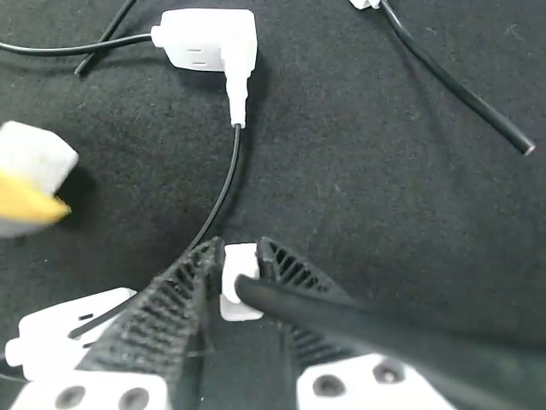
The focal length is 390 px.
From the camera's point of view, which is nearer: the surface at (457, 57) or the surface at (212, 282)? the surface at (212, 282)
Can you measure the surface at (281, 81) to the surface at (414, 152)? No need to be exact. approximately 0.08m
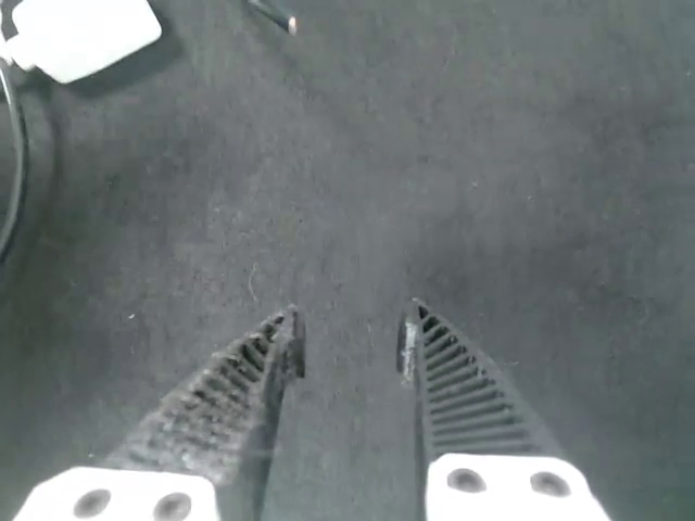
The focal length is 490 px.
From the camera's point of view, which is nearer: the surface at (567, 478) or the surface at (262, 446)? the surface at (567, 478)
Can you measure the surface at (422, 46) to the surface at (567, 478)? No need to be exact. approximately 0.18m
